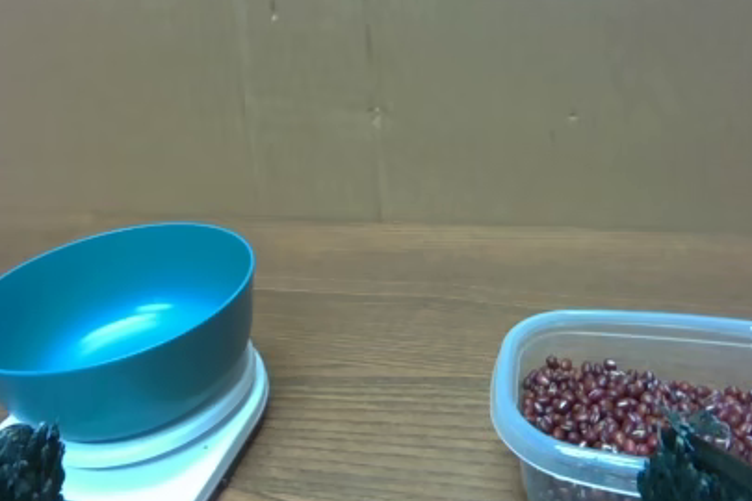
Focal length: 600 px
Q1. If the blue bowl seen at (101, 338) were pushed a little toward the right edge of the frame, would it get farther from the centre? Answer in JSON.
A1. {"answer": "no"}

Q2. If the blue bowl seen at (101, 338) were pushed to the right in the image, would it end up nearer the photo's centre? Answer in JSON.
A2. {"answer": "yes"}

